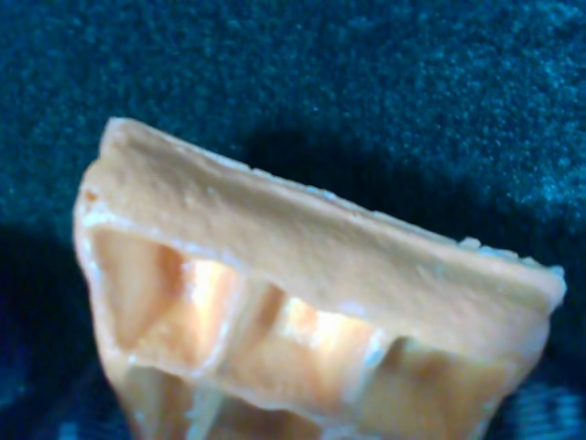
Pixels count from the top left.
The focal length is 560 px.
### Taking depth into account, what's the distance between point 336,186 and point 470,201, in millimeters? A rough figure will do.
32 millimeters

### Find the distance between point 551,199 and the camera. Measure in millimeters. A rough figure will do.
135 millimeters

### Between point 548,130 and point 551,199, what's the distance, in millimeters? A rough figure will do.
16 millimeters

### what is distance of point 461,233 to the camera
Measure in millimeters. A rough figure will do.
136 millimeters

### Calculate the distance from point 461,233 to point 86,24. Measure in millimeters. A rough figure will do.
100 millimeters

### How far is point 336,186 from where the picture was taken, in millimeters? A rough figure will do.
134 millimeters

### From this vantage point, how far off is point 548,130, in millimeters? A rough figure will do.
132 millimeters

### i need the depth for point 86,24
Measure in millimeters. A rough figure will do.
127 millimeters

